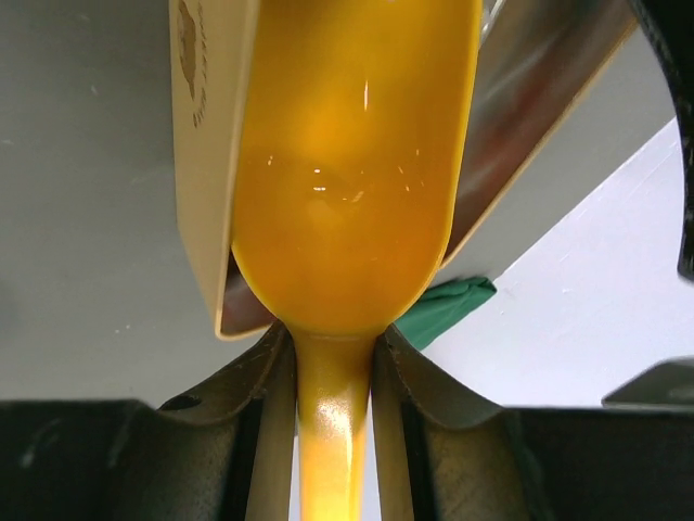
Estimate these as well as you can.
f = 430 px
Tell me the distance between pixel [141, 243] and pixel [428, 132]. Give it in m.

0.122 m

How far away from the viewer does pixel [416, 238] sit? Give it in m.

0.117 m

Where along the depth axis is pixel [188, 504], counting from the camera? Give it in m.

0.048 m

